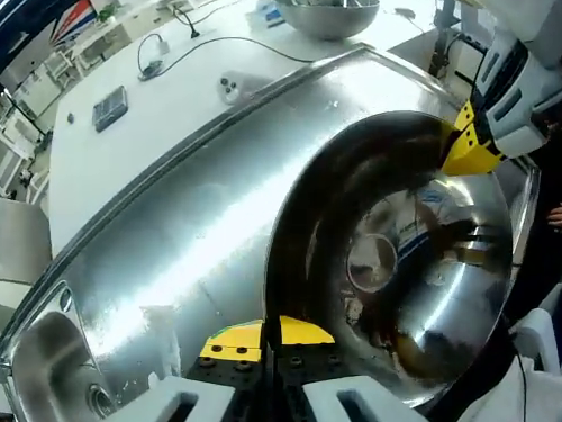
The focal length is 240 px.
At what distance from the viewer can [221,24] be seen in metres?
0.681

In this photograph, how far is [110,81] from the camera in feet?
2.047

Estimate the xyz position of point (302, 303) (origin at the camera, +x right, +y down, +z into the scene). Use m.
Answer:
(0.013, 0.052, 0.126)

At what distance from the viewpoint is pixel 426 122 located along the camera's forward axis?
12.3 cm

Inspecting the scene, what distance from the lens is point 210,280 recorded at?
22.6 cm

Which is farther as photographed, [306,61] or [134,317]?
[306,61]

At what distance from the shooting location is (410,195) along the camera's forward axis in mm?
146

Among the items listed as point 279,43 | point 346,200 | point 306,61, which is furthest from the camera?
point 279,43

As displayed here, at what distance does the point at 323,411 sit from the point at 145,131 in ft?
1.719

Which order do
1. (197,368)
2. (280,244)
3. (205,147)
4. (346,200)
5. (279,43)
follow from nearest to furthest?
(197,368), (280,244), (346,200), (205,147), (279,43)

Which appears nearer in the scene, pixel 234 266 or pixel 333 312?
pixel 333 312

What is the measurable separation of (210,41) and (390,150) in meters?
0.751

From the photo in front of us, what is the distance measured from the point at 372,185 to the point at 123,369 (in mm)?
316

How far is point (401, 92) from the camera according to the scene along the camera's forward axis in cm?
32.1

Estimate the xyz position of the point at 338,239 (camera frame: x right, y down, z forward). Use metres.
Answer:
(0.035, 0.017, 0.141)

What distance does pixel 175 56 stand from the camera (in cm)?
58.5

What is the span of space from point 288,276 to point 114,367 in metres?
0.261

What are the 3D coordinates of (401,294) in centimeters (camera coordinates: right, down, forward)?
(8.3, 5.5, 13.9)

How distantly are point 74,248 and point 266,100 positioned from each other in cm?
37.4

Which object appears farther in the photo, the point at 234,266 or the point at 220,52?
the point at 220,52

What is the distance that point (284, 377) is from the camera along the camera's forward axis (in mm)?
61

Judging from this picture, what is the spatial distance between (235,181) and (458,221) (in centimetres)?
23.3

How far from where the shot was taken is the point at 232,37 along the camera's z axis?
58.7 centimetres
